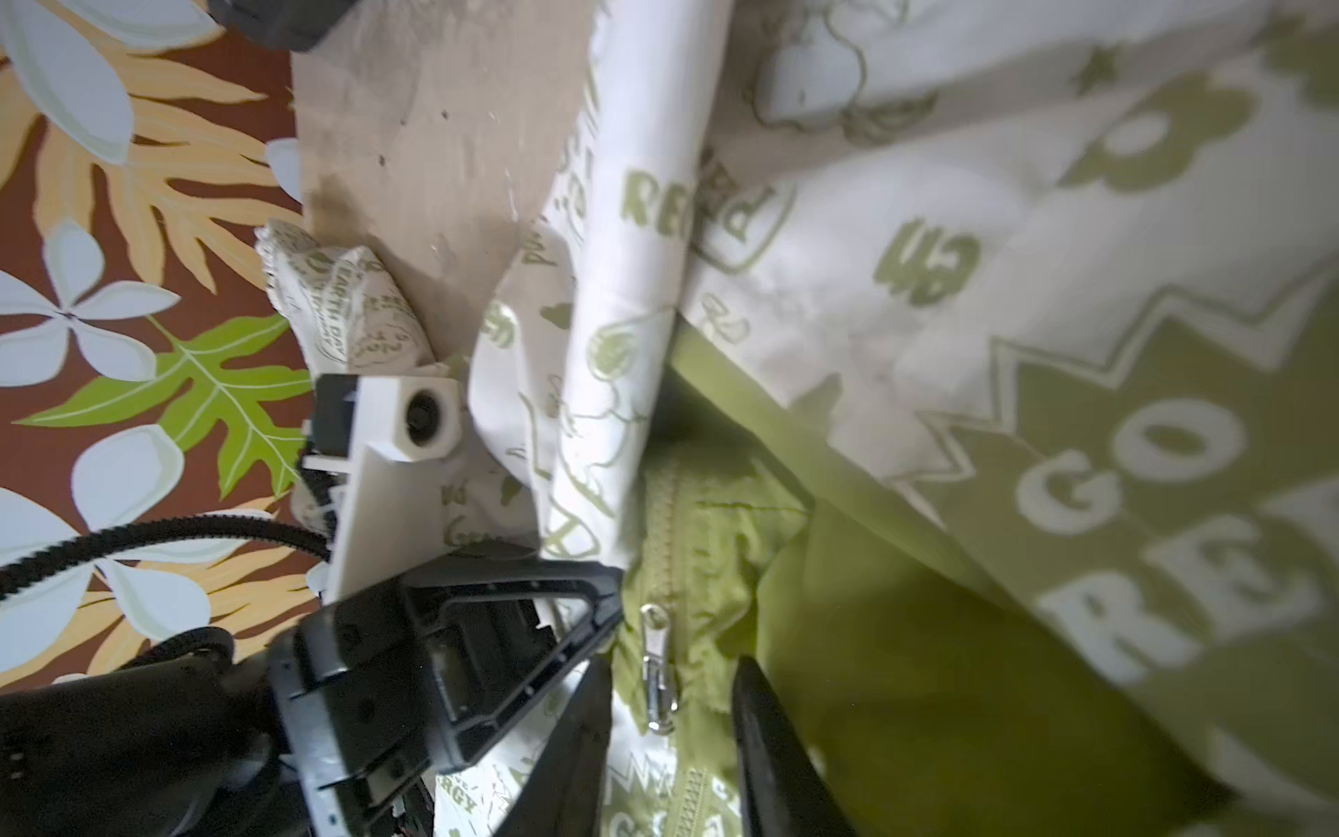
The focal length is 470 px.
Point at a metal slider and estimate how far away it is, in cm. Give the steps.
Position in the image: (657, 669)
Opposite edges: (652, 604), (664, 735)
Apparent size = √((664 - 652)² + (735 - 604)²) = 132 px
True size ≈ 3.5 cm
Depth = focal length · true size / apparent size = 470 · 3.5 / 132 = 12.5 cm
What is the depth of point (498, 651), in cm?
17.4
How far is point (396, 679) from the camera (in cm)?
15.9
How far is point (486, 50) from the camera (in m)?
0.232
